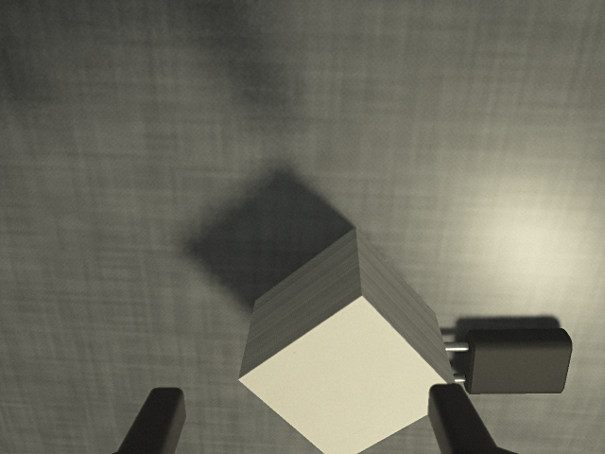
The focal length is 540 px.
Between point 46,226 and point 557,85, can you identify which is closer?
point 557,85

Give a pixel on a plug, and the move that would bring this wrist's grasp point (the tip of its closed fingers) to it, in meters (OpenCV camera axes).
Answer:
(514,360), offset (0.095, 0.010, 0.089)

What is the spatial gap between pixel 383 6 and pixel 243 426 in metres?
0.22

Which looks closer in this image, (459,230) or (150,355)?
(459,230)

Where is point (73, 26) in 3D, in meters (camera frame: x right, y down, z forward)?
(-0.085, -0.075, 0.200)

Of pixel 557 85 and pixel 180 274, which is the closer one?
pixel 557 85

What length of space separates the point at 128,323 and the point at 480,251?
0.552 ft

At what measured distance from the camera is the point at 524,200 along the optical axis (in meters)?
0.22

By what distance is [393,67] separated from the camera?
7.93 inches

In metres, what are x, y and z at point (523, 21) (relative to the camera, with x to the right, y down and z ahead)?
(0.079, -0.074, 0.192)

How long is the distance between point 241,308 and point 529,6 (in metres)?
0.17

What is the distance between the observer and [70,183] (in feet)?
0.75

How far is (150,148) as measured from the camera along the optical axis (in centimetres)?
22.0

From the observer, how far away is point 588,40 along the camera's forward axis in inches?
7.64

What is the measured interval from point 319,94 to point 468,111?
0.06 meters

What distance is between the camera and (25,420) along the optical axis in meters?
0.29

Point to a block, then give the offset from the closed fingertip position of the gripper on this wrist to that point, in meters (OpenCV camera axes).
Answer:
(345,349), offset (0.015, -0.006, 0.042)

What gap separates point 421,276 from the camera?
242mm

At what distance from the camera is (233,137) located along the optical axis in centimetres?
21.7
